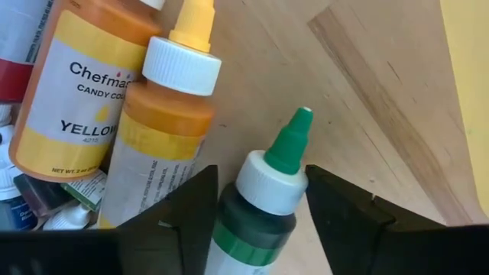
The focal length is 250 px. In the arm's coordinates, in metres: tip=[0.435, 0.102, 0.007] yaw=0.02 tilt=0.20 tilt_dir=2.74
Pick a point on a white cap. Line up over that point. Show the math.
White cap: at (182, 69)
Where the gripper would land: (266, 177)
Offset right in the picture ~ -0.028 m
Offset up in the picture ~ 0.046 m
Picture right, in the arm's axes = (cos(yaw), sin(yaw)) = (cos(0.02), sin(0.02)) = (1.000, 0.020)
Picture up, in the arm's axes = (-sin(yaw), cos(yaw)) = (-0.020, 1.000)
Move = offset right * picture right + offset up * picture up = -0.028 * (1.000, 0.020) + 0.046 * (-0.020, 1.000) = (-0.029, 0.045) m
New position = tip + move = (0.435, 0.102) + (-0.029, 0.045) = (0.406, 0.147) m
Length of the move = sqrt((-0.029)**2 + 0.045**2) = 0.054 m
Lined up to begin with (within 0.02 m)? 0.054 >= 0.02, so no
